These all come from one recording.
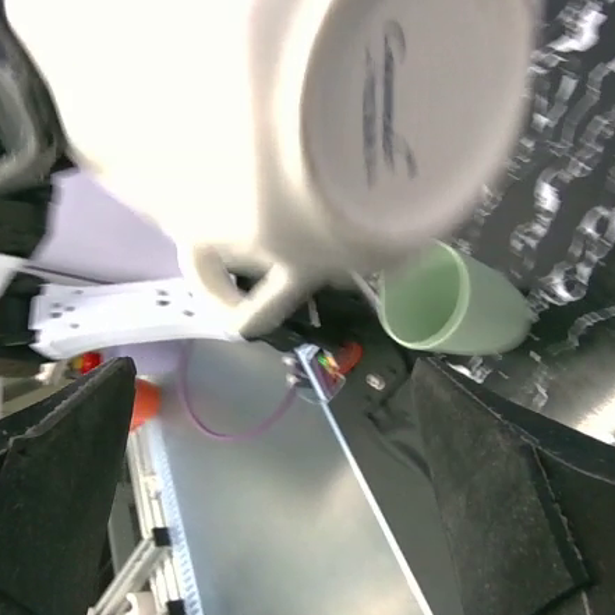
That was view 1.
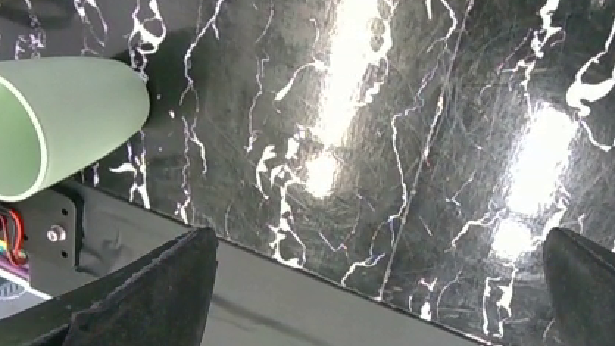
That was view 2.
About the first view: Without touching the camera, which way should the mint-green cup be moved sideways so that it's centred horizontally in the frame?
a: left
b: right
a
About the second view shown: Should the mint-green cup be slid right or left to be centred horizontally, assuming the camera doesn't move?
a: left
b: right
b
